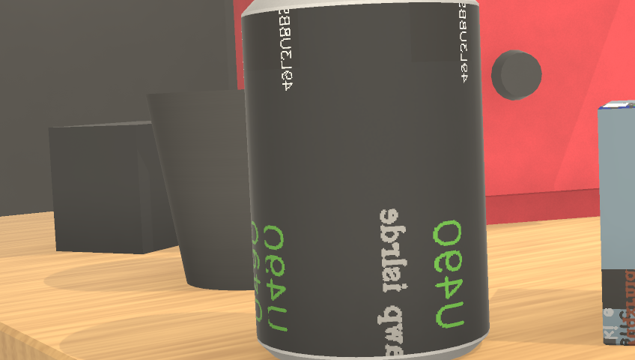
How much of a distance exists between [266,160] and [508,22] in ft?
1.083

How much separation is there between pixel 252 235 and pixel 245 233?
0.112 m

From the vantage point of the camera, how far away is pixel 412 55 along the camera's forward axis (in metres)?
0.309

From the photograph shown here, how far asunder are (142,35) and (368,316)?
2.541 ft

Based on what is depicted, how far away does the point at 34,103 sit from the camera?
98.9 cm

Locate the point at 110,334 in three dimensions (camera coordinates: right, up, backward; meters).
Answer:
(-0.072, -0.054, -0.382)

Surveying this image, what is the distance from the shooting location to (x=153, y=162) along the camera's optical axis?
0.587 m

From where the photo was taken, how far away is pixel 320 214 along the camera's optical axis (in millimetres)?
313

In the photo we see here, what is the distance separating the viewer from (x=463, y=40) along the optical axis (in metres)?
0.320

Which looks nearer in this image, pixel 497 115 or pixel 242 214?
pixel 242 214

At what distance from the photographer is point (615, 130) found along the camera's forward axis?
12.92 inches

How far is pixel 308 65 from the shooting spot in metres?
0.310

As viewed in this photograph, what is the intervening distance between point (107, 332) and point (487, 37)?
316mm

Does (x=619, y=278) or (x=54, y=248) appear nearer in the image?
(x=619, y=278)

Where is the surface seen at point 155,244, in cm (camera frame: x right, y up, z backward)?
(-8.7, -3.5, -58.8)

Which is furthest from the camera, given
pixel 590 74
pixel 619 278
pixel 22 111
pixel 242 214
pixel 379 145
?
pixel 22 111

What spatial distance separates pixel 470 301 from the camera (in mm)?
325
